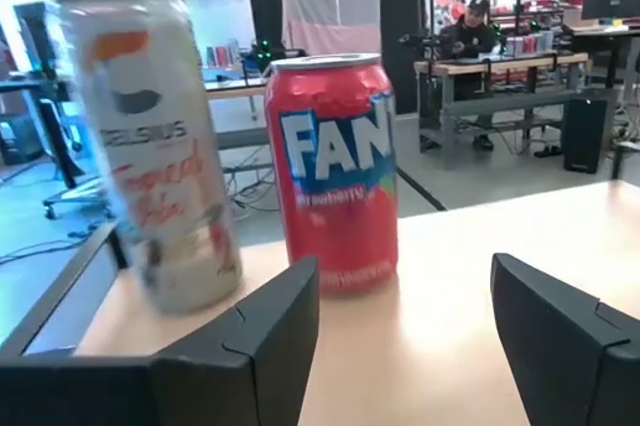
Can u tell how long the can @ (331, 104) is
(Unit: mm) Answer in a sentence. Lengthwise, the can @ (331, 104) comes in at around 120 millimeters.
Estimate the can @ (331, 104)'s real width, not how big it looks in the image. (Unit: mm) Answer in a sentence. A grasp on the can @ (331, 104) requires a jaw opening of about 61 millimeters.
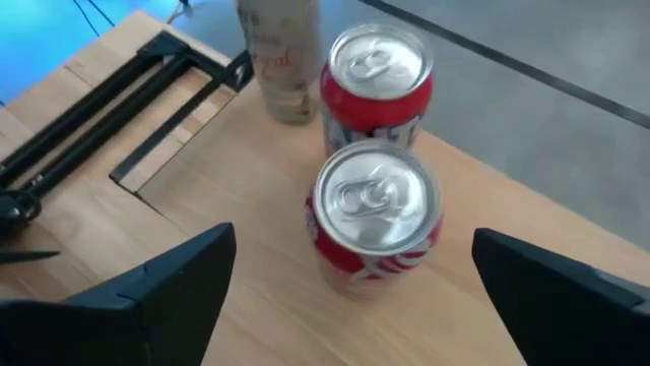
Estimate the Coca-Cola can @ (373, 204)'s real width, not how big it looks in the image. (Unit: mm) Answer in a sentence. A grasp on the Coca-Cola can @ (373, 204) requires a jaw opening of about 65 millimeters.
